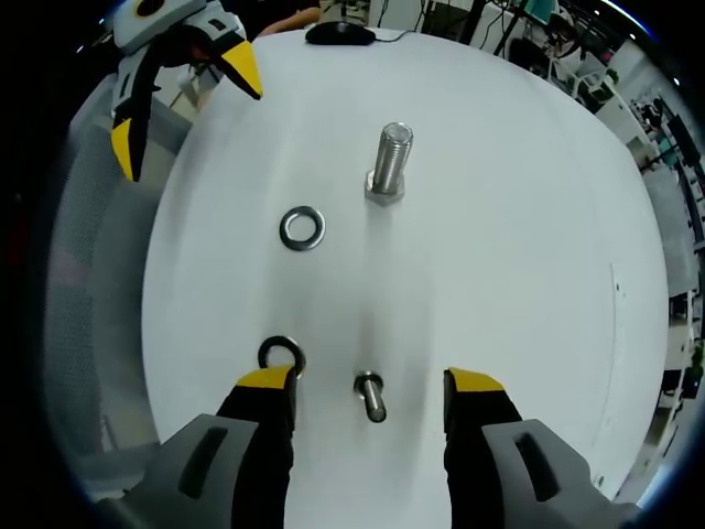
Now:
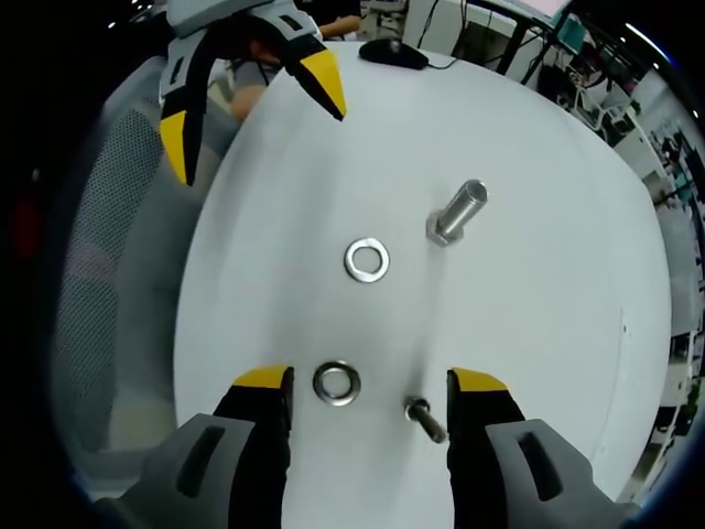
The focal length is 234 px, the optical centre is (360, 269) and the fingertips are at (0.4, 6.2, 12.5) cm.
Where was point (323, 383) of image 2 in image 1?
[268, 361]
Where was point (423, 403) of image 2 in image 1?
[374, 378]
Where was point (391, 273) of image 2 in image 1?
[329, 238]
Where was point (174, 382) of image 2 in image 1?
[146, 378]
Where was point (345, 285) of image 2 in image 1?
[284, 256]
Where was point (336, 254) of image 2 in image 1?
[274, 226]
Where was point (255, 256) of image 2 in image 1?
[203, 240]
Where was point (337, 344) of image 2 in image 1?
[281, 319]
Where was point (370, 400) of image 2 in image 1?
[319, 377]
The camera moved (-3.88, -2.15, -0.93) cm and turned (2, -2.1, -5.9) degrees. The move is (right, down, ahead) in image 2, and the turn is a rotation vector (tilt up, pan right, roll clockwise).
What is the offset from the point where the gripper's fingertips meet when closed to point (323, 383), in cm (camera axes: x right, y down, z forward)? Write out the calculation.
In image 1: (268, 361)
Lens distortion: too large to triangulate
Depth by eye: about 16.0 cm
Right of the camera: about -2.8 cm
Down from the camera: about 8.6 cm
From the fingertips = (right, down, depth) - fingertips = (-2.8, 8.6, 16.0) - (0.4, 6.2, 12.5) = (-3.2, 2.4, 3.5) cm
If I closed now, would that point be between the fingertips? no
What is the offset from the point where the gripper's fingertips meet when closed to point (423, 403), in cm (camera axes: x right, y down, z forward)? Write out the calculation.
In image 1: (374, 378)
Lens distortion: too large to triangulate
Depth by eye: about 14.6 cm
Right of the camera: about 4.6 cm
Down from the camera: about 9.8 cm
From the fingertips = (right, down, depth) - fingertips = (4.6, 9.8, 14.6) - (0.4, 6.2, 12.5) = (4.2, 3.6, 2.1) cm
If I closed now, would that point be between the fingertips? no
